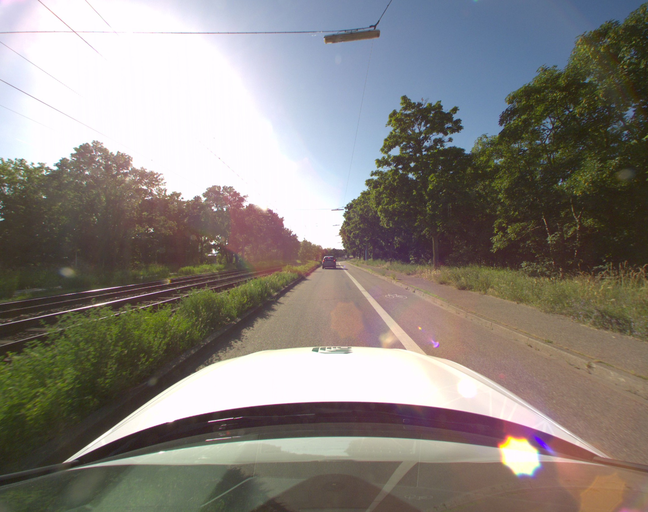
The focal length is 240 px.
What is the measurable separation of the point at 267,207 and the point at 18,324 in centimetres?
6862

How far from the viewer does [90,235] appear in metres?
23.1

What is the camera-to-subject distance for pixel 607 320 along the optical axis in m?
4.62

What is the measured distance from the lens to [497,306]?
679 cm

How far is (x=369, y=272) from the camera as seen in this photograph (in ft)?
75.0

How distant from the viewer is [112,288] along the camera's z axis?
420 inches

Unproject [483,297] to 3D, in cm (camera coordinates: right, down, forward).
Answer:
(519, 141, 810)

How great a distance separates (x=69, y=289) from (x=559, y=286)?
17285 mm

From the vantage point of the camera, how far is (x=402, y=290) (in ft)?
35.4

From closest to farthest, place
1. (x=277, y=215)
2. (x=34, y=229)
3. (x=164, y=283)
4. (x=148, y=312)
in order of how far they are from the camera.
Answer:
(x=148, y=312) → (x=164, y=283) → (x=34, y=229) → (x=277, y=215)

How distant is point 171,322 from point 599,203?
42.6 ft

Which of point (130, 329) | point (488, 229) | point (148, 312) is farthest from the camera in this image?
point (488, 229)

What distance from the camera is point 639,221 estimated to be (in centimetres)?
933

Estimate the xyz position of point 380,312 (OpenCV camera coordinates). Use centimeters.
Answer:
(137, 152, 644)

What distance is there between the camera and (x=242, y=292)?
6.80 metres

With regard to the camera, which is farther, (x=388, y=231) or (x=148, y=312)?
(x=388, y=231)

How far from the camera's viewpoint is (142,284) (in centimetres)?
1150

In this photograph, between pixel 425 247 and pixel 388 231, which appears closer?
pixel 388 231

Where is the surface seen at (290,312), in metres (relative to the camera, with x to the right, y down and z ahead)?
(-1.06, 1.56, 6.68)

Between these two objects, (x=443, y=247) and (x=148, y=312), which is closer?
(x=148, y=312)

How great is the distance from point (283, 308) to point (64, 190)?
107 ft

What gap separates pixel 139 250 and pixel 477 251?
142ft

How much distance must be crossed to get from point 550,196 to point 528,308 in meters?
7.60
